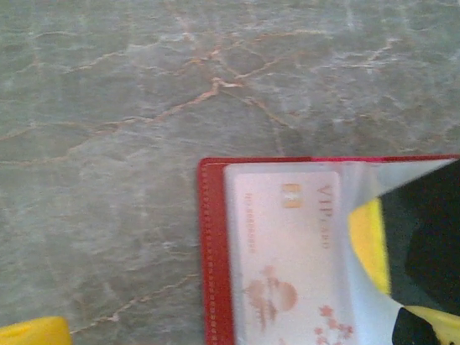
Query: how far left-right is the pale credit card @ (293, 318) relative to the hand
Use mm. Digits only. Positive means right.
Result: +28
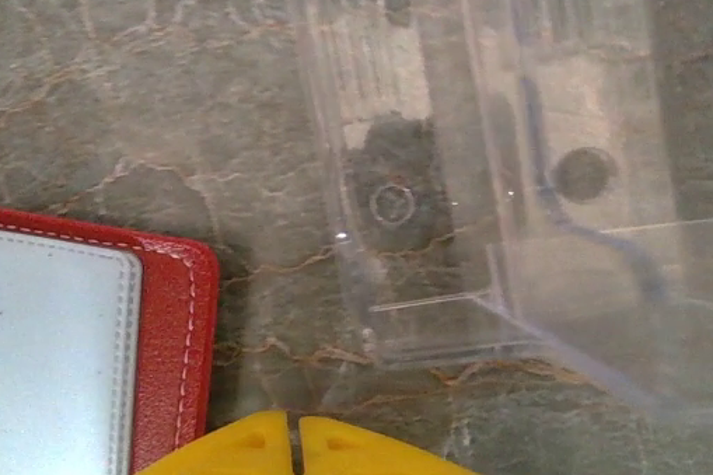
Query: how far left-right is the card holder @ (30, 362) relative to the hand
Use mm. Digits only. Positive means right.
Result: -51
